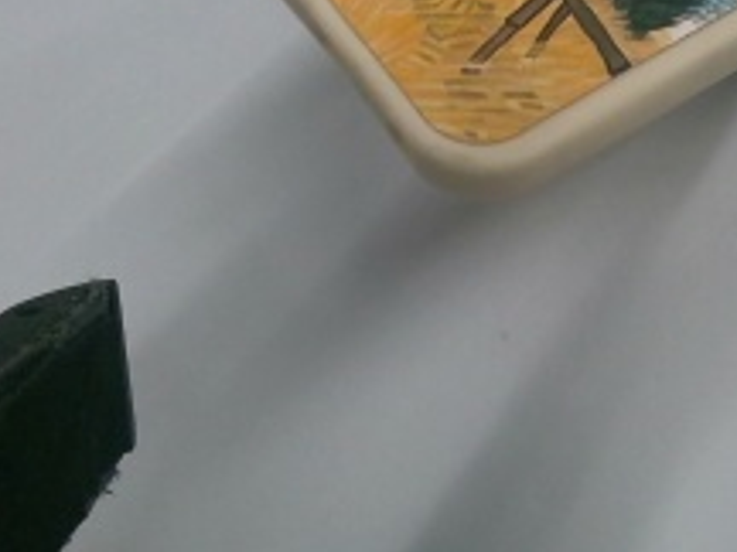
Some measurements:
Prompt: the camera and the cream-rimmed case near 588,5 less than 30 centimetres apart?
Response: Yes.

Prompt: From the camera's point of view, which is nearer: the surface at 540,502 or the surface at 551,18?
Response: The surface at 551,18.

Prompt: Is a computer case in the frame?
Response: No.

